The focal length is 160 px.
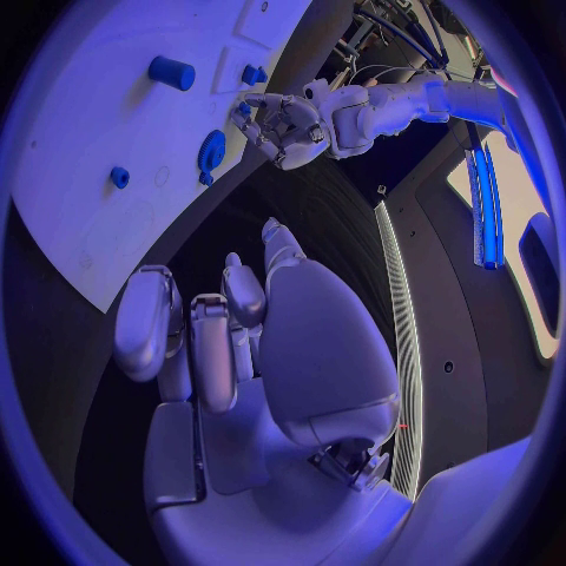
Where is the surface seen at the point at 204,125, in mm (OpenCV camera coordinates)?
(-107, -182, 174)

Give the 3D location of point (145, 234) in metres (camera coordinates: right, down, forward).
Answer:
(-0.187, -0.055, 0.175)

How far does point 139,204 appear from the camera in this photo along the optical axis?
0.462 ft

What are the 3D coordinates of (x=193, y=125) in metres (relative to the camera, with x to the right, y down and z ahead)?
(-0.113, -0.168, 0.156)

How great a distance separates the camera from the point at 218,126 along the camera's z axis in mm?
204

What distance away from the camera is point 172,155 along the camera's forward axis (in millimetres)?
153

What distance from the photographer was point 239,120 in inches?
8.37

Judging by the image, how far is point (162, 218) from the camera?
0.651 feet

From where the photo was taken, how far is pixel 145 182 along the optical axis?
0.437 feet

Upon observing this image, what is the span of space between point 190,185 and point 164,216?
0.206ft

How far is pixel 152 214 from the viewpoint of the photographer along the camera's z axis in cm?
17.3

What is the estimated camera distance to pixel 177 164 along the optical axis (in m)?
0.172

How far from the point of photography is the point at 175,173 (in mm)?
178
